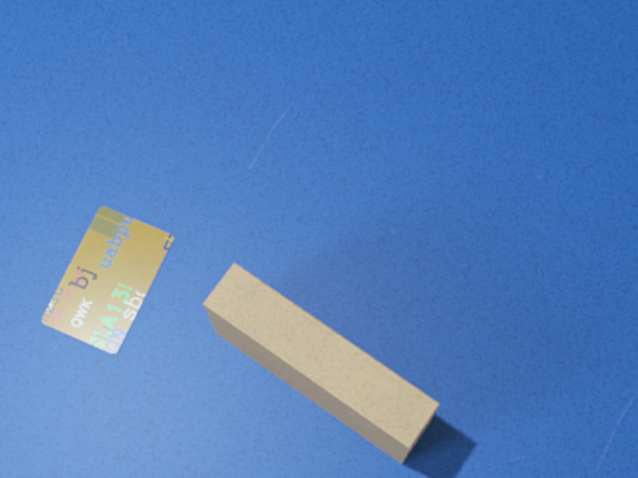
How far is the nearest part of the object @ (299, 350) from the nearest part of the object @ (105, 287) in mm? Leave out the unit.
53
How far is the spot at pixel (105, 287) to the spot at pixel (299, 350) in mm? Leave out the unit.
162
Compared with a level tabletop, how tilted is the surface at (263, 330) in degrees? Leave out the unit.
0
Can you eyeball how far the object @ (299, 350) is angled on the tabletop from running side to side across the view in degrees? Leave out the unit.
35
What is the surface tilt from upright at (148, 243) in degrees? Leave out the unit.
90
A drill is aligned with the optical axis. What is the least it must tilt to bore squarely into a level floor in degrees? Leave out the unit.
17
